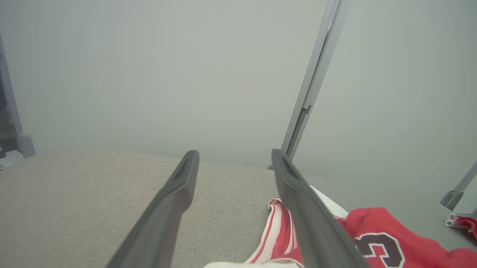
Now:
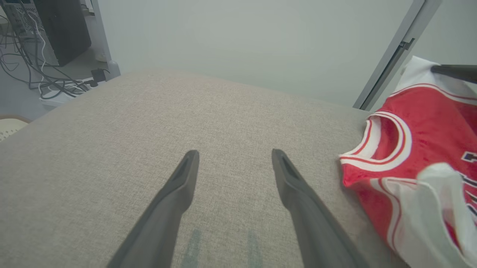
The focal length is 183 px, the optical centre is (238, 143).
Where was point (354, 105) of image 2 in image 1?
hidden
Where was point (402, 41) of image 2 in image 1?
[303, 107]
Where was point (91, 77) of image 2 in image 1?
[0, 147]
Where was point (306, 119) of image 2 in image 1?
[219, 197]
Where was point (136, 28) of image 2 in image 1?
[53, 100]
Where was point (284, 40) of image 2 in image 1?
[208, 110]
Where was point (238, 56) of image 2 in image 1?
[167, 125]
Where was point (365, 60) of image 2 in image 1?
[278, 124]
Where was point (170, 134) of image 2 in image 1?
[57, 247]
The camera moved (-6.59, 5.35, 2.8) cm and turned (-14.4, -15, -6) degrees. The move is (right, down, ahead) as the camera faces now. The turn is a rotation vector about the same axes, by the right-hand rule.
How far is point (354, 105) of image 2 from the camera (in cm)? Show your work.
Match in image 1: hidden, so can't triangulate
Estimated depth ≈ 66.7 cm
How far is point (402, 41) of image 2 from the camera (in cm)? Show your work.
Match in image 1: (303, 107)
Lens distortion: too large to triangulate
Estimated depth ≈ 52.3 cm
